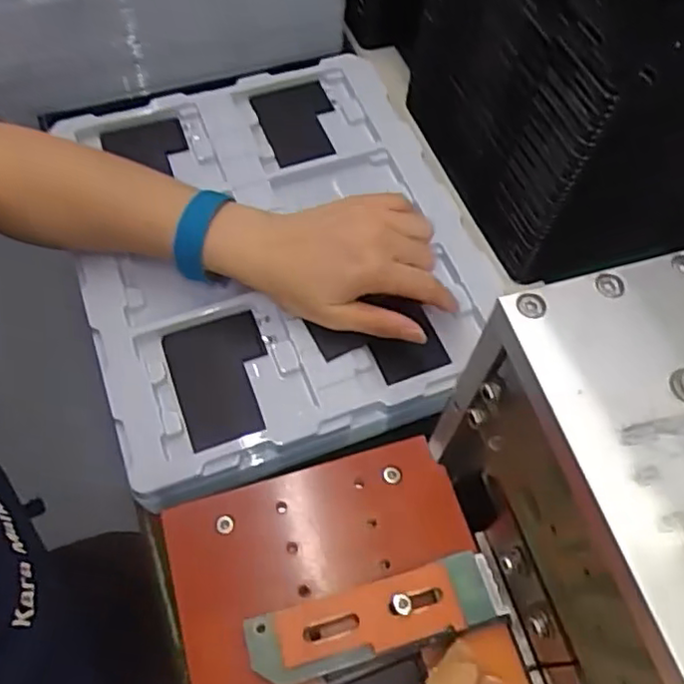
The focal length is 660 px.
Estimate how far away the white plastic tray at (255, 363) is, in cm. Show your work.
Opposite edges: (100, 372), (497, 273)
Actual size ≈ 30.5 cm
Size in pixels = sqrt((497 - 100)^2 + (372 - 273)^2) = 409 px
Distance from the camera = focal length * actual size / size in pixels = 660 * 30.5 / 409 = 49.2 cm
